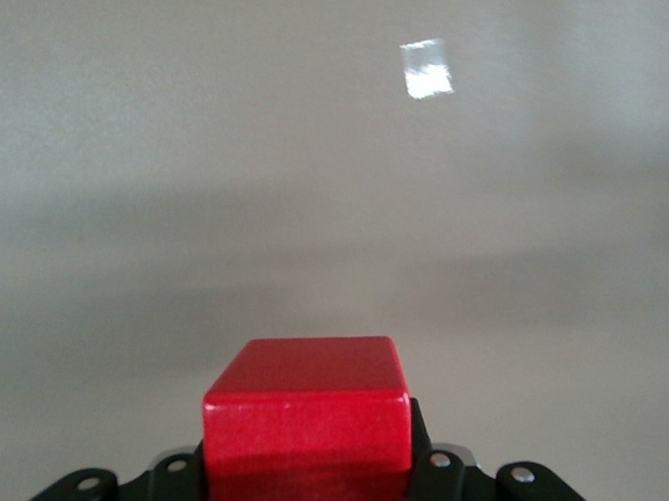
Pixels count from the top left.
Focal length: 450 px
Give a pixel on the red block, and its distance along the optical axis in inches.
(308, 426), 4.2 inches
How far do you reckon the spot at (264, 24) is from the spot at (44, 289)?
Looks like 8.4 inches.
